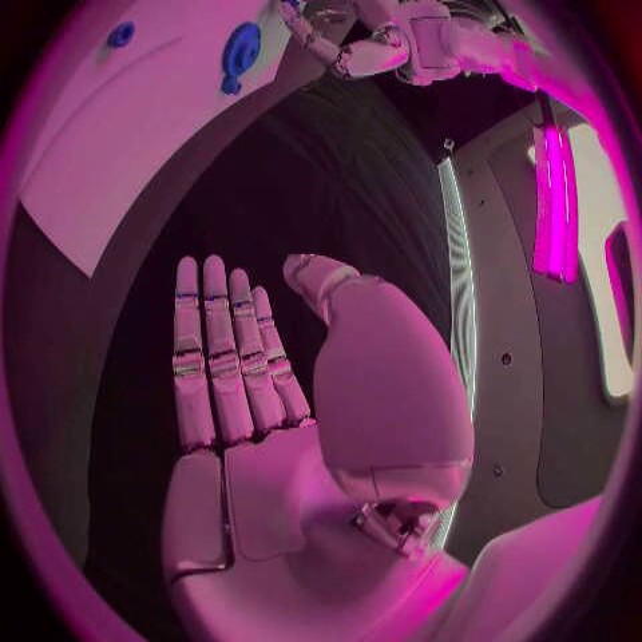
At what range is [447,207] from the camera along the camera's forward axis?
1814 millimetres

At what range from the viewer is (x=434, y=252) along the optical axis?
139.4cm

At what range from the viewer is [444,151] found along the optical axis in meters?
1.814

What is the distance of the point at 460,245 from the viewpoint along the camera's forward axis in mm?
1628

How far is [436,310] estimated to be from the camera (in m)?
1.327

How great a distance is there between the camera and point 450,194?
5.899ft

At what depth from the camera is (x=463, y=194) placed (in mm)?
1630
